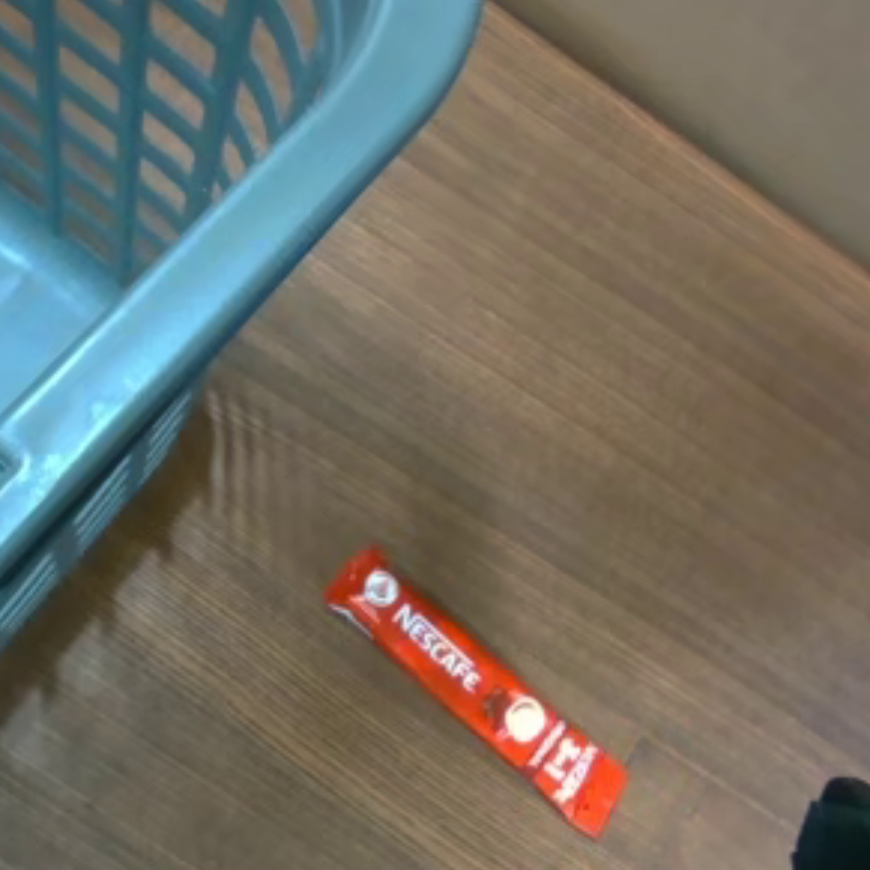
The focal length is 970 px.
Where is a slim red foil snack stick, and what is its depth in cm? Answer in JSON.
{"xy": [578, 775], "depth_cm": 42.0}
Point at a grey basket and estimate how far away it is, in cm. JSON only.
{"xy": [34, 150], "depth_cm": 37.5}
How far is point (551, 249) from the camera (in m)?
0.494
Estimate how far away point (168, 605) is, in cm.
41.9
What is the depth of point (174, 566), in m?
0.424
